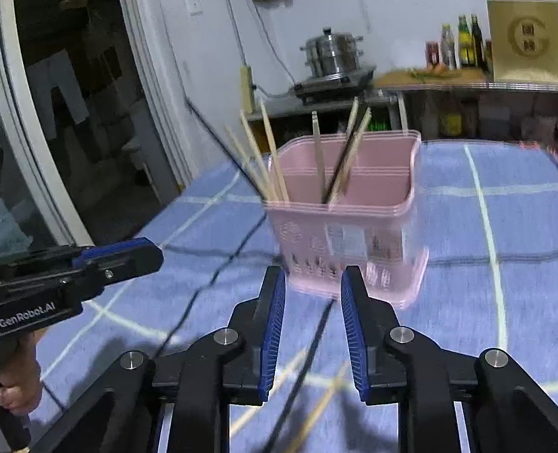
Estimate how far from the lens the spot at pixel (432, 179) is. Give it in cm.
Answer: roughly 45.0 cm
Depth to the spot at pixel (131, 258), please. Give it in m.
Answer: roughly 0.179 m
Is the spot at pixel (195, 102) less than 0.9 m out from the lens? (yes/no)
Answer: no
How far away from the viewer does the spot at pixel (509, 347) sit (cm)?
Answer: roughly 19.4 cm
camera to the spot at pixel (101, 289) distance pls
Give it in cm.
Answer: roughly 16.0 cm
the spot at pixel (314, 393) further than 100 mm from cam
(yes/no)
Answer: yes
